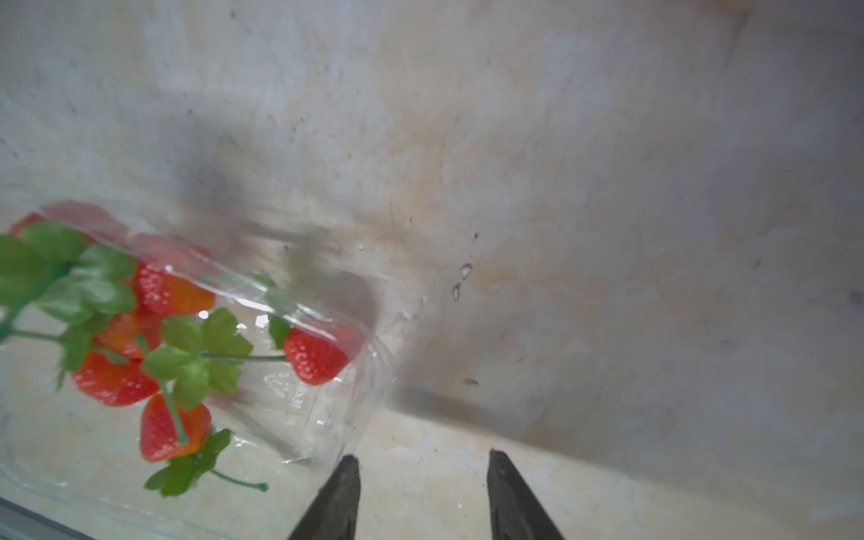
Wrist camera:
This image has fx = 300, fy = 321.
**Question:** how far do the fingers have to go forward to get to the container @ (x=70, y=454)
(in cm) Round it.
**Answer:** 5

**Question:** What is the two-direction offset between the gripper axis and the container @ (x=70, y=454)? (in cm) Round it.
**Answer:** 20 to the left, 7 down

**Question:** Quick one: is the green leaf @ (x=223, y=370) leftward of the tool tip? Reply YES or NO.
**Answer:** YES

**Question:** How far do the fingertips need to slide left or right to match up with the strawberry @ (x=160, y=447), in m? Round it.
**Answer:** 0.09 to the left

